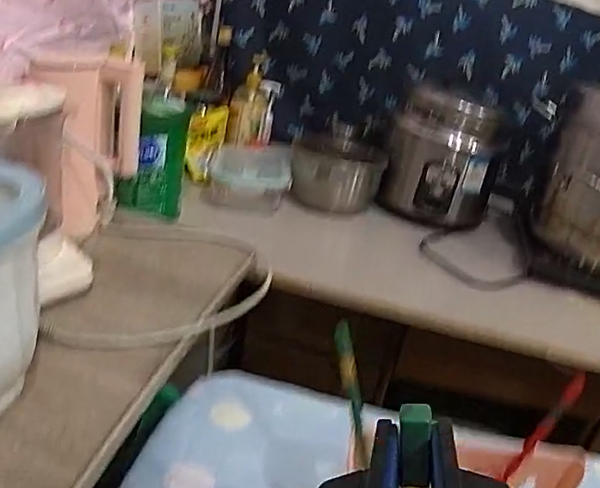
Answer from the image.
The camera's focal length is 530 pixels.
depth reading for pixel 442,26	111 centimetres
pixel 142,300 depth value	61 centimetres
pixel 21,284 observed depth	38 centimetres
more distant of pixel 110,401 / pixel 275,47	pixel 275,47
